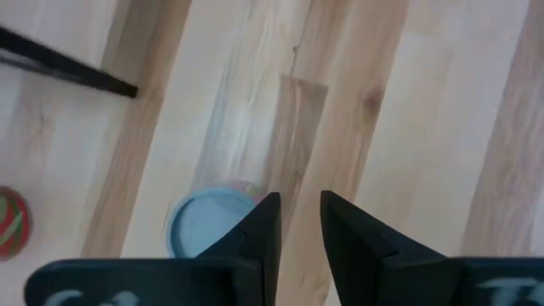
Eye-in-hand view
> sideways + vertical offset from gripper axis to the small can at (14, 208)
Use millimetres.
You'd move 227 millimetres left and 64 millimetres down.
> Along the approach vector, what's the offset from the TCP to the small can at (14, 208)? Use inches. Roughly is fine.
4 inches.
